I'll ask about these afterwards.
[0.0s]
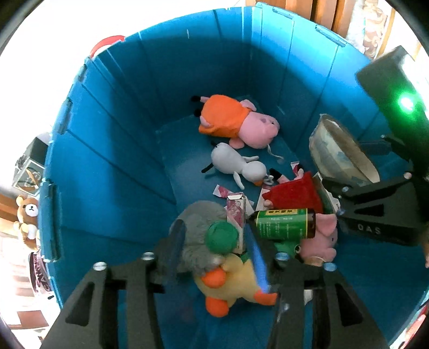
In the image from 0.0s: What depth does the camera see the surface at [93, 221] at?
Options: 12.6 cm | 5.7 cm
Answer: 12.6 cm
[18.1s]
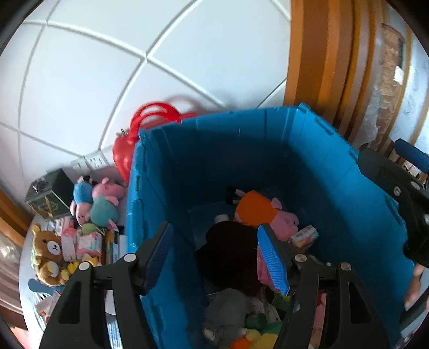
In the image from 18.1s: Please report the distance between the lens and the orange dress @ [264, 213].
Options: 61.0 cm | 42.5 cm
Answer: 42.5 cm
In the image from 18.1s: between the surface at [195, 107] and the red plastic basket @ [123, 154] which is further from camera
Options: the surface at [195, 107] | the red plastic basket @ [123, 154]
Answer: the surface at [195, 107]
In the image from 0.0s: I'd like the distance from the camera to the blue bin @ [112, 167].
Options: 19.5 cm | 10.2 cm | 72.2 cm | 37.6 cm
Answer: 19.5 cm
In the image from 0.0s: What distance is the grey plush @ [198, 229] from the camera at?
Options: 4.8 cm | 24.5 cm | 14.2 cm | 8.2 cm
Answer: 24.5 cm
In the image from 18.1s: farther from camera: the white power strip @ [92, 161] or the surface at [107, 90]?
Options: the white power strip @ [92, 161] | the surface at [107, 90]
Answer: the white power strip @ [92, 161]
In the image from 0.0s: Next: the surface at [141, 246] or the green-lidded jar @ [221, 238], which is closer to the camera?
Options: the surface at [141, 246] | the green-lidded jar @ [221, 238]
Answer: the surface at [141, 246]
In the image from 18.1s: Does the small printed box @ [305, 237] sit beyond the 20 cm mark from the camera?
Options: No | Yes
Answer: Yes
